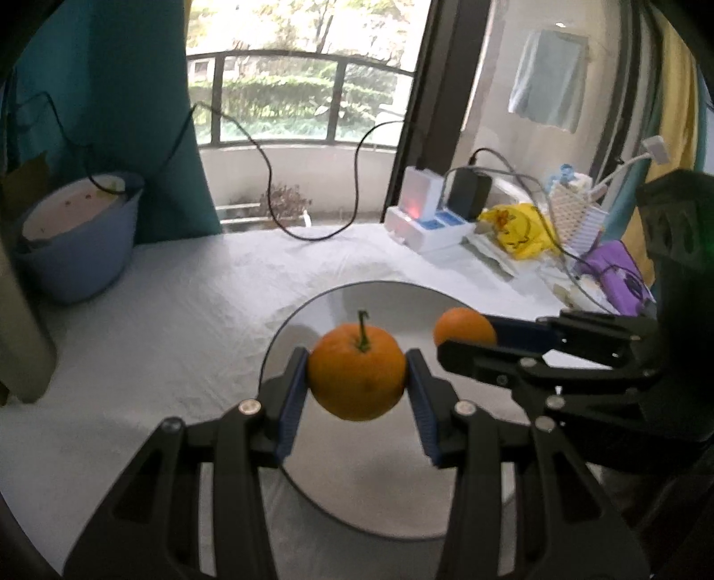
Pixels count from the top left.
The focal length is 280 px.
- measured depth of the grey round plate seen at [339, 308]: 19 cm
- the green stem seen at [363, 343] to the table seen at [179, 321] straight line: 16 cm
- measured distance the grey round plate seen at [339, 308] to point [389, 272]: 10 cm
